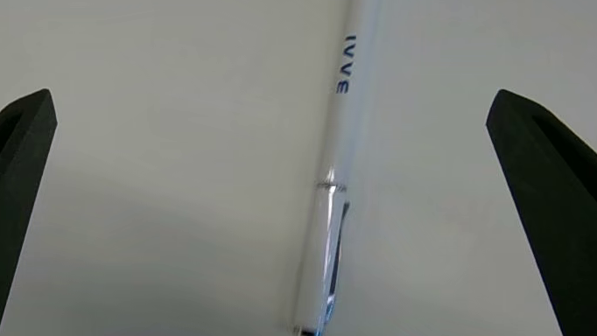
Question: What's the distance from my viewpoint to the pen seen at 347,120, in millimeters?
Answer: 251 millimeters, roughly.

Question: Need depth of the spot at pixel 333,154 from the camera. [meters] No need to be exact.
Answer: Its depth is about 0.25 meters.

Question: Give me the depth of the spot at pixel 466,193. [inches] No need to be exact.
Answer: The camera is 10 inches from the spot at pixel 466,193.

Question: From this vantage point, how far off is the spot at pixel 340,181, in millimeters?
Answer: Somewhere near 247 millimeters.

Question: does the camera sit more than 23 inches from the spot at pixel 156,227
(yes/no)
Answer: no

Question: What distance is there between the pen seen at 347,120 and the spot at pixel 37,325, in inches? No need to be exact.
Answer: I get 6 inches.

